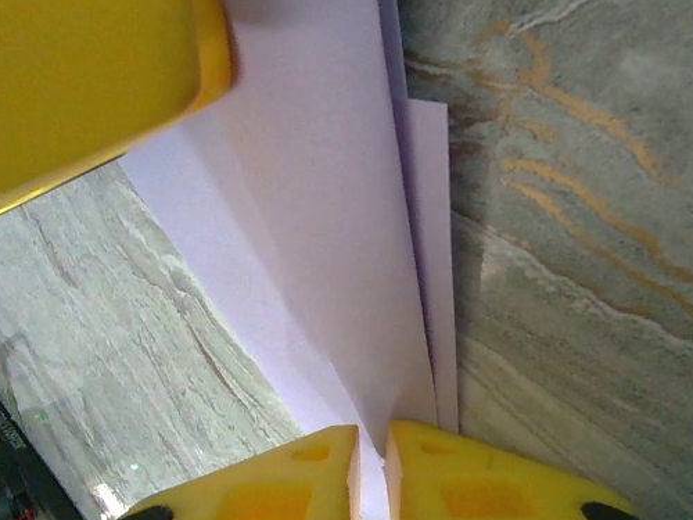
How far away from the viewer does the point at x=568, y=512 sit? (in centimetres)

6.1 centimetres

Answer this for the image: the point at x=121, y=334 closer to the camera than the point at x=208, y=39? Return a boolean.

false

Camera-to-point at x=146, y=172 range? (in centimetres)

11.7 centimetres

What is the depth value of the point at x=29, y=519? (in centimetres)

35.1 centimetres

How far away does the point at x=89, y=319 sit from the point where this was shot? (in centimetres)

19.1 centimetres

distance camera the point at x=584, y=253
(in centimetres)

6.1 centimetres

